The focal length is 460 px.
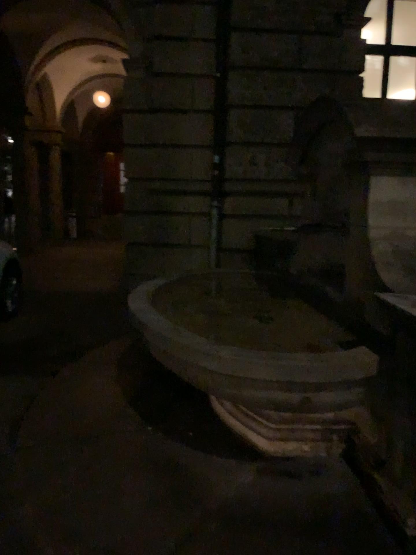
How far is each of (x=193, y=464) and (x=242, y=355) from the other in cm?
90

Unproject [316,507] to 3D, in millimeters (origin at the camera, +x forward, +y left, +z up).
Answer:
(2287, -537, -1160)

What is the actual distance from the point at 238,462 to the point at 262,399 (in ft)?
2.13

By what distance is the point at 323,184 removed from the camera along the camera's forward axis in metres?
3.80

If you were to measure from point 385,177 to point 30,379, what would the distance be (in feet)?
10.1

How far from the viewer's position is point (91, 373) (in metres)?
3.96

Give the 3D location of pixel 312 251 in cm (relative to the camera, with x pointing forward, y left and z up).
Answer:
(403, -91, 17)

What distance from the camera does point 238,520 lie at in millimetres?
2195

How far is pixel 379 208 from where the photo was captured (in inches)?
108

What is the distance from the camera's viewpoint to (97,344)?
4758 millimetres

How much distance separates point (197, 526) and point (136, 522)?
28cm

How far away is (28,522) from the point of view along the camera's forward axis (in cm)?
212

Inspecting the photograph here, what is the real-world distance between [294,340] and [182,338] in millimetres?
2036

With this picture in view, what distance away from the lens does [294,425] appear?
2828 mm

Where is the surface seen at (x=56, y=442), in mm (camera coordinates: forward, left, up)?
(2814, 913, -1034)

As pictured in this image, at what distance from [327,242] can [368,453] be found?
5.21ft

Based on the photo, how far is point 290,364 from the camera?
6.74 feet

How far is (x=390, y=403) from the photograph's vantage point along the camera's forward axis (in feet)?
7.79
